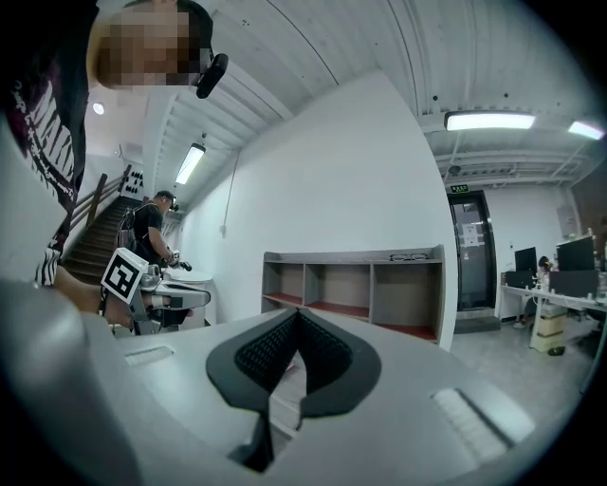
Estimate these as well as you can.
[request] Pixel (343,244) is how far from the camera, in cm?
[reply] Around 70.4 centimetres.
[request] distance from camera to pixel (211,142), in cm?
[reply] Around 167.1 centimetres.
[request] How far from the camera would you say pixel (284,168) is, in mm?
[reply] Around 1096 millimetres.
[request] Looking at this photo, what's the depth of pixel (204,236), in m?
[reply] Around 2.064 metres.
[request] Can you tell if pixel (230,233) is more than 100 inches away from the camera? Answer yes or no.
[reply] No.
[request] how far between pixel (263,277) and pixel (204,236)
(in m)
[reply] Around 1.850 metres.
